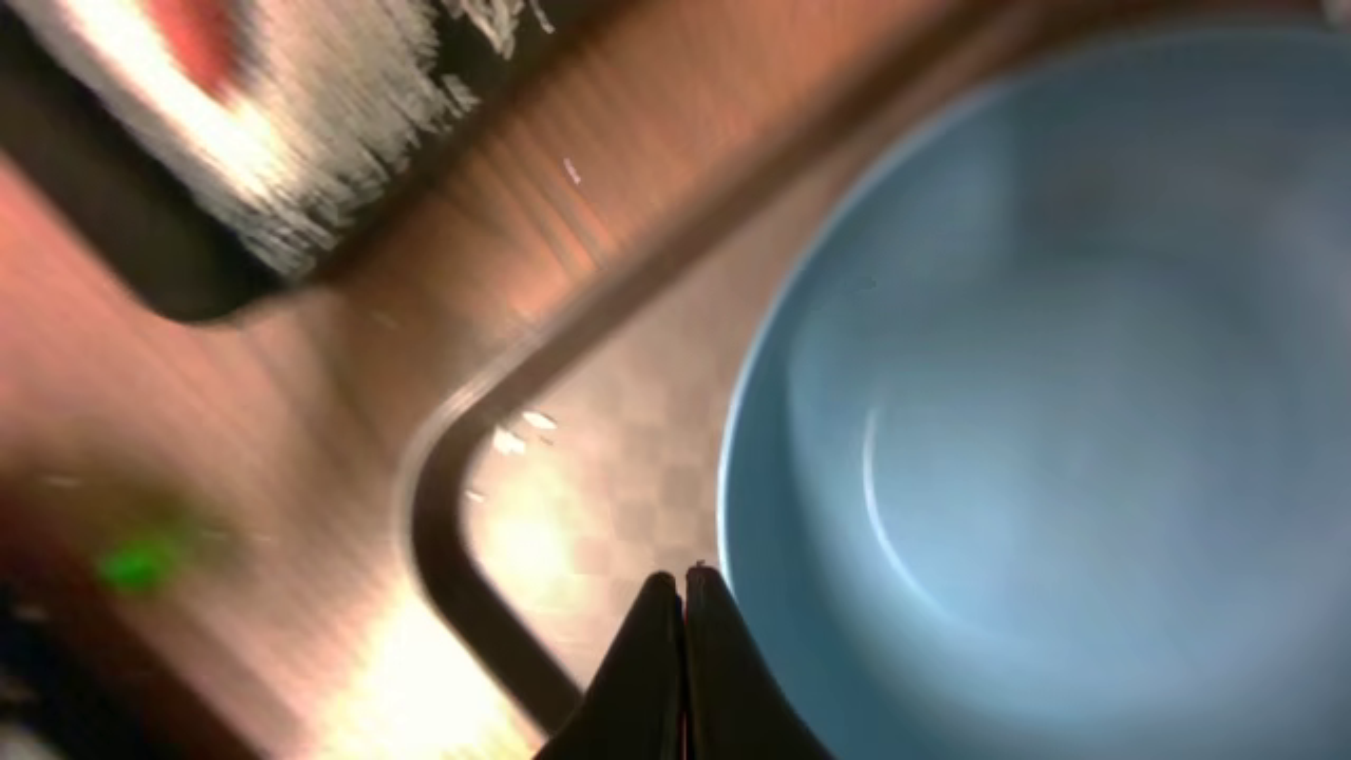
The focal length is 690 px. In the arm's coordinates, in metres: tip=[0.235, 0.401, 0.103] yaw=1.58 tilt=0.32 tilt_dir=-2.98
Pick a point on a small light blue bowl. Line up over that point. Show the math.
Small light blue bowl: pixel (1035, 516)
Spot straight below the gripper: (688, 456)
Gap right in the picture ~ 0.102 m
Gap up in the picture ~ -0.016 m
Picture right, in the arm's axes = (cos(yaw), sin(yaw)) = (cos(1.58), sin(1.58)) = (-0.009, 1.000)
Picture up, in the arm's axes = (-sin(yaw), cos(yaw)) = (-1.000, -0.009)
Move = gap right * picture right + gap up * picture up = 0.102 * (-0.009, 1.000) + (-0.016) * (-1.000, -0.009) = (0.015, 0.102) m
Target = tip + move = (0.235, 0.401) + (0.015, 0.102) = (0.250, 0.503) m
Distance to move = sqrt(0.015**2 + 0.102**2) = 0.103 m
Lined up already (within 0.02 m)? 0.103 >= 0.02, so no
